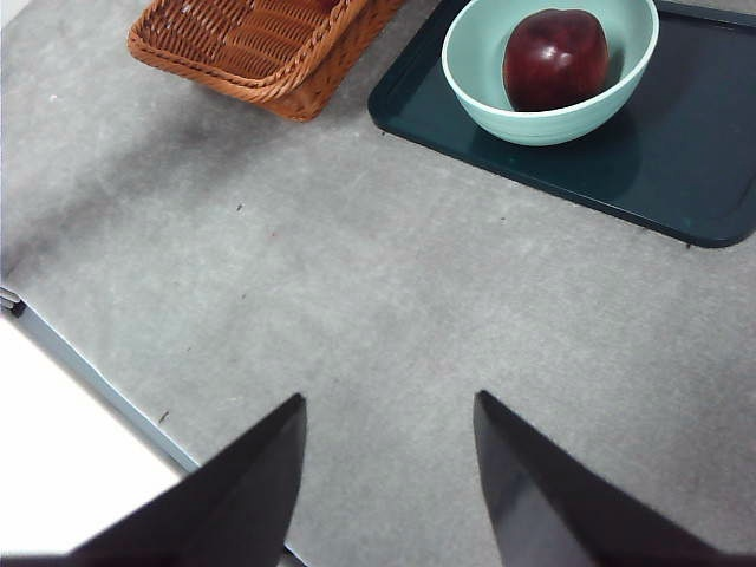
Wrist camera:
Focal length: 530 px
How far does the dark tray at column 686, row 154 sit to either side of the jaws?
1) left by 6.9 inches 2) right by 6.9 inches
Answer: 2
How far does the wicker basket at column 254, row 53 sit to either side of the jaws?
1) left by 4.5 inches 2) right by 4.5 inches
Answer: 1
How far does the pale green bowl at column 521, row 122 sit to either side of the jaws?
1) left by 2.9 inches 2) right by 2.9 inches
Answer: 2
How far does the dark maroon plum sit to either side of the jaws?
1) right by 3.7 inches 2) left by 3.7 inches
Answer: 1
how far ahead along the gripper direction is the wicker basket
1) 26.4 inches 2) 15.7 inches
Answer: 2
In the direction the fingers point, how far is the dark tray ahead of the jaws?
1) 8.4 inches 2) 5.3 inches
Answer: 1
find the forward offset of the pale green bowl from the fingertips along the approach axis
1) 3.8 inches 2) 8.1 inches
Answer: 2
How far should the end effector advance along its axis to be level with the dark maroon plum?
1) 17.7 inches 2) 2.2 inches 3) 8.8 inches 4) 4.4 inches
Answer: 3
